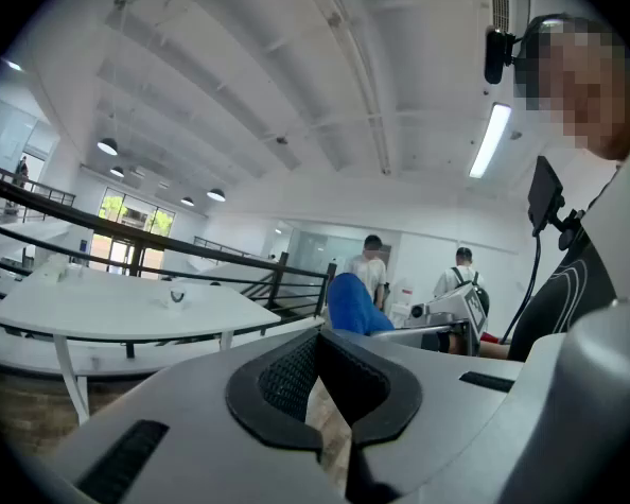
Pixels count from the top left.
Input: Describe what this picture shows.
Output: A wide-angle view over a grey and black gripper shows a bright white room with tables, dark railings, ceiling lights and a few people, one of them close by on the right with a blurred face.
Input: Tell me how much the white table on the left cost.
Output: The photo can't show what the table cost.
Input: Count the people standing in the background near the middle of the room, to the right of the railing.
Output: Two people.
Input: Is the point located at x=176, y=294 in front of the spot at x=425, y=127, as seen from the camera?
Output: yes
